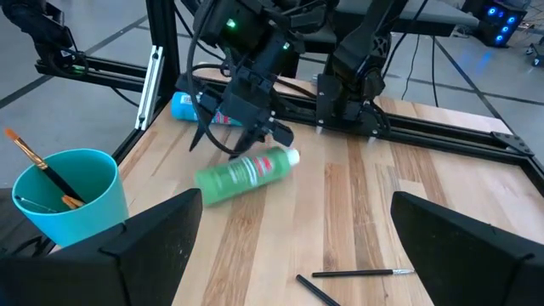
The horizontal offset in the image from the tool tip to the teal cup at pixel 83,166 is eight inches to the left.
The sideways correction needed to align the end effector with the green bottle at pixel 231,178 is three inches to the left.
For the jaws to reach the thin dark brush handle at pixel 316,292, they need to travel two inches to the right, eight inches down and six inches forward.
Along the tool axis, the green bottle at pixel 231,178 sits beyond the tool tip by ten inches.
The forward distance from the fingertips along the gripper's axis to the teal cup at pixel 83,166 is six inches.
